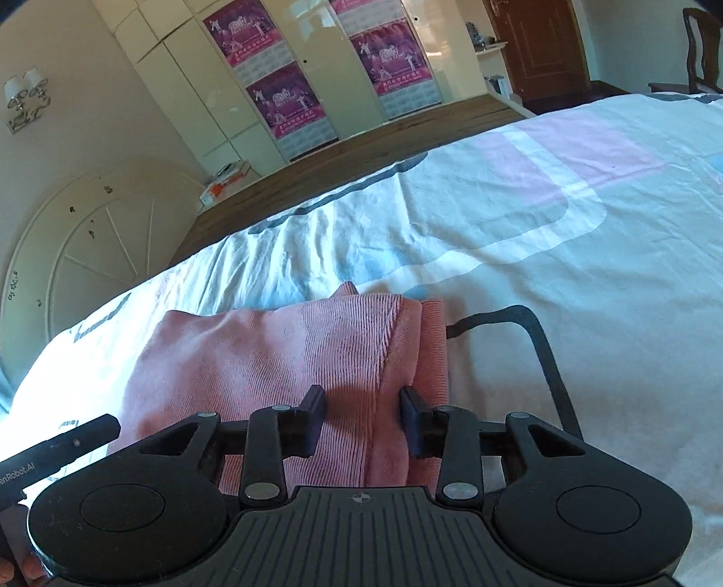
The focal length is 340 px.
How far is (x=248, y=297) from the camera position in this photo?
0.32m

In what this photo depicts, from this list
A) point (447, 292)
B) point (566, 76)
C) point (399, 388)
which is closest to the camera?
point (399, 388)

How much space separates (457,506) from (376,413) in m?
0.07

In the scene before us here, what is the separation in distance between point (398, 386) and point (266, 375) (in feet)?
0.23

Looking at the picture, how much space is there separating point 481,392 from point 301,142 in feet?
7.71

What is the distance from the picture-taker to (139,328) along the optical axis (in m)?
0.41

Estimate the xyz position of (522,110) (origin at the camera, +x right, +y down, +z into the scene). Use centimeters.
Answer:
(68.6, -86.4, 113.2)

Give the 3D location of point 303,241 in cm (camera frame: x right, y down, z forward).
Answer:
(-6.0, -7.2, 33.7)

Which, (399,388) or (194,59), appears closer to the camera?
(399,388)

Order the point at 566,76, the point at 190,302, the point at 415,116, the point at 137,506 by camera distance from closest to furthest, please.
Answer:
the point at 137,506 < the point at 190,302 < the point at 415,116 < the point at 566,76

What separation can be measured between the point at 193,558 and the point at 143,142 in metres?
2.36

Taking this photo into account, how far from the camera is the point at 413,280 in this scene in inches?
9.12

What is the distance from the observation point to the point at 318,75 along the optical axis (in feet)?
5.80

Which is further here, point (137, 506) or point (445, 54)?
point (445, 54)

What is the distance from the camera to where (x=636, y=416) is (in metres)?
0.11

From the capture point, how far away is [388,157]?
1295mm

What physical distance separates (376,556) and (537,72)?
3.15 m

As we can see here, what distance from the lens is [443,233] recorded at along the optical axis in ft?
0.83

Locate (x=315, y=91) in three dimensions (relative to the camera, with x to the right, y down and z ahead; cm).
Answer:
(-30.2, -144.3, 185.2)

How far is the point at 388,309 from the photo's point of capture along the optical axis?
151mm

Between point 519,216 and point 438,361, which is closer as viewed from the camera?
point 438,361

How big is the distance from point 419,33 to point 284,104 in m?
1.01

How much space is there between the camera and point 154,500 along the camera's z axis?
0.05m
